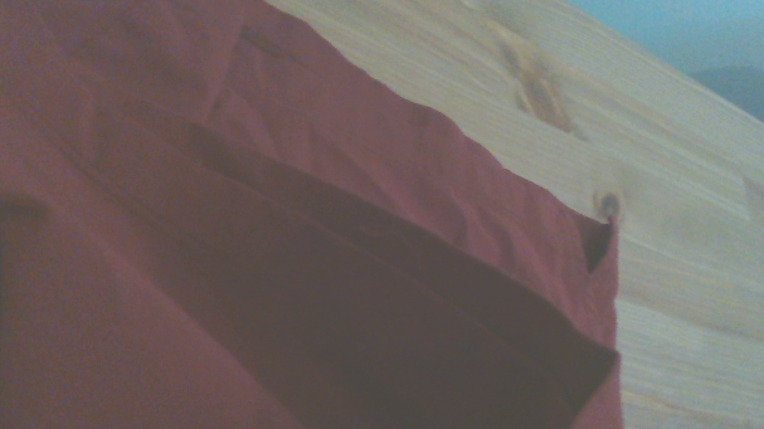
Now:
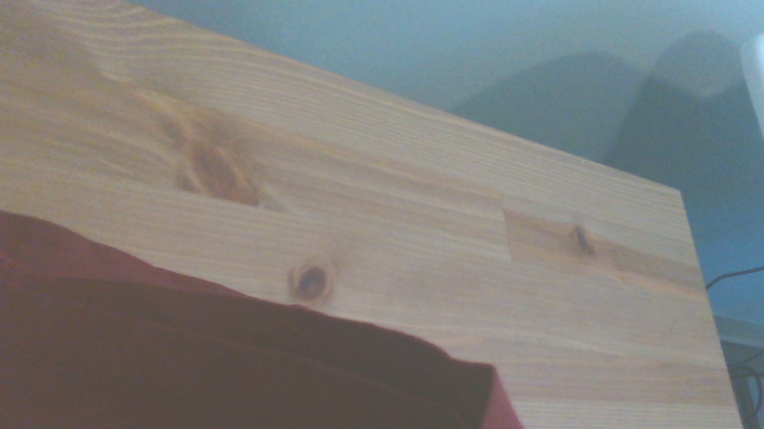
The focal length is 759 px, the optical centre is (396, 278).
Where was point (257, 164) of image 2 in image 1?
[567, 97]
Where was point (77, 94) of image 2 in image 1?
[447, 15]
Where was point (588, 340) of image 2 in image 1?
out of view
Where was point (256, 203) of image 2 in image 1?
[568, 130]
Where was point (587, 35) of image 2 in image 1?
[747, 48]
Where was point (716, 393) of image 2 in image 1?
out of view
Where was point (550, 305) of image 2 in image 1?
out of view
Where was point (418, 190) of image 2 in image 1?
[680, 144]
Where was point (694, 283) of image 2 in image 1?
out of view
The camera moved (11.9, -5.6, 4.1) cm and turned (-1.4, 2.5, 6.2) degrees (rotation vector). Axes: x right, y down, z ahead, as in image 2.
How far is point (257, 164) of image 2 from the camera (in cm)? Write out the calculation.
Same point in image 1: (567, 97)
Lens distortion: small
Corrected for the turn = (567, 97) rotated by (1.4, -2.5, -6.2) degrees = (512, 63)
Parallax in x = 512 − 257 = 255 px
Pixels from centre = 512 − 396 = 116 px
Depth = (focal length × move right − pixels from centre × move ahead) ÷ parallax = (759 × 11.9 − 116 × 4.1) ÷ 255 = (9032.1 − 475.6) ÷ 255 = 8556.5 ÷ 255 = 33.6 cm
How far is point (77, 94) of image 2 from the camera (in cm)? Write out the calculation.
Same point in image 1: (447, 15)
Lens distortion: small
Corrected for the turn = (447, 15) rotated by (1.4, -2.5, -6.2) degrees = (384, -8)
Parallax in x = 384 − 77 = 307 px
Pixels from centre = 384 − 396 = -12 px
Depth = (focal length × move right − pixels from centre × move ahead) ÷ parallax = (759 × 11.9 − (-12) × 4.1) ÷ 307 = (9032.1 − (-49.2)) ÷ 307 = 9081.3 ÷ 307 = 29.6 cm
